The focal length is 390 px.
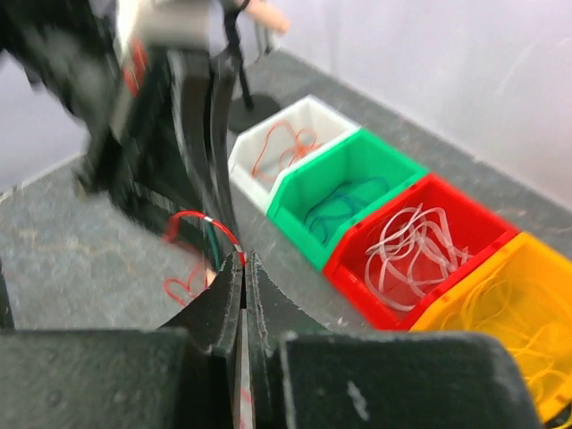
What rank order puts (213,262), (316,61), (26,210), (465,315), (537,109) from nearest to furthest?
(213,262) < (465,315) < (537,109) < (26,210) < (316,61)

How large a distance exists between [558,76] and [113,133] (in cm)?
49.9

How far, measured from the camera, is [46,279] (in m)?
0.564

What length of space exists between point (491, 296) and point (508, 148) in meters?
0.242

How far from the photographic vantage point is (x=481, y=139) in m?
0.600

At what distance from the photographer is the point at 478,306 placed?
1.435 feet

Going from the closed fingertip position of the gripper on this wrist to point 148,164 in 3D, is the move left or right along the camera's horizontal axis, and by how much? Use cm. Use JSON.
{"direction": "left", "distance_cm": 6.0}

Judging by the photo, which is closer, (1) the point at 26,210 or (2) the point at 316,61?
(1) the point at 26,210

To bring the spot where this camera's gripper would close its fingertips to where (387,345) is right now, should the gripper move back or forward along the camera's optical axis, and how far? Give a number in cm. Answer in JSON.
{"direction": "back", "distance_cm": 11.5}

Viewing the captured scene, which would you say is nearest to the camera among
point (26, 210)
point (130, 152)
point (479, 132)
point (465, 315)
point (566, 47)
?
point (130, 152)

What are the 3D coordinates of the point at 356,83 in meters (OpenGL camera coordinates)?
(0.134, 0.254, -0.764)

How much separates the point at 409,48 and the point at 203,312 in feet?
2.082

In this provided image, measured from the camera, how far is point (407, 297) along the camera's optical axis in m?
0.482

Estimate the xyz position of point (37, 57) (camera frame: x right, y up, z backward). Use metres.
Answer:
(-0.144, 0.091, -0.210)

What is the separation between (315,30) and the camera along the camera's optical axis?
2.558ft

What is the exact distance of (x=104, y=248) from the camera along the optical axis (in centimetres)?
59.0

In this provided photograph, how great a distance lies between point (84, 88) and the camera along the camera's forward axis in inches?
7.91

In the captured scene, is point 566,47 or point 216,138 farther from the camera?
point 566,47

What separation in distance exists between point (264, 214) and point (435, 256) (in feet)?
0.805

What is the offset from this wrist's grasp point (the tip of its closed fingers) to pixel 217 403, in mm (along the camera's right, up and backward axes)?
(6, -10, 93)

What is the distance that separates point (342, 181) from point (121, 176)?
0.431 m

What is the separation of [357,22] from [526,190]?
38.1 centimetres

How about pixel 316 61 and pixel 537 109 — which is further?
pixel 316 61

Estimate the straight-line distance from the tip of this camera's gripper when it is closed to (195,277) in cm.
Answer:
41.2

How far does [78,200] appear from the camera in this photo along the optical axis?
665 millimetres

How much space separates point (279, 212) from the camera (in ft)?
1.766

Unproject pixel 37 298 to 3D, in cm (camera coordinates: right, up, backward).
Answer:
(-37.5, -12.6, -54.5)
